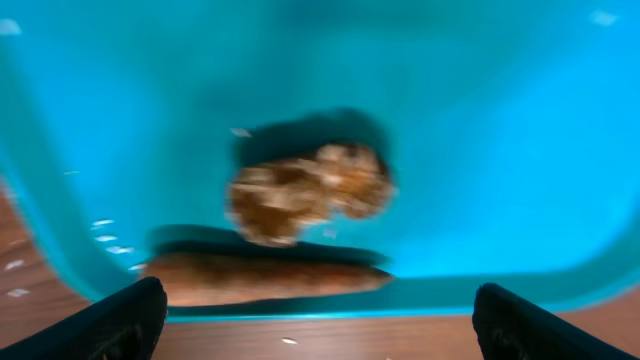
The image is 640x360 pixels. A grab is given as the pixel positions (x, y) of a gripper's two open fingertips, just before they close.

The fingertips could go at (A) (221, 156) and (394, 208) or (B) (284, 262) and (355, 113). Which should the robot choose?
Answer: A

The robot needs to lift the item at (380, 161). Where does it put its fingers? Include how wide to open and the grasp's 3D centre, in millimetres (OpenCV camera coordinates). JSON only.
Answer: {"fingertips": [[298, 119], [323, 229]], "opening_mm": 56, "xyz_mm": [-4, -1, 145]}

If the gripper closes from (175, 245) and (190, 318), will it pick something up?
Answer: No

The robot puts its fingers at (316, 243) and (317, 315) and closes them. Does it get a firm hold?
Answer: Yes

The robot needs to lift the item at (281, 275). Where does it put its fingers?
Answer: [[286, 329], [336, 230]]

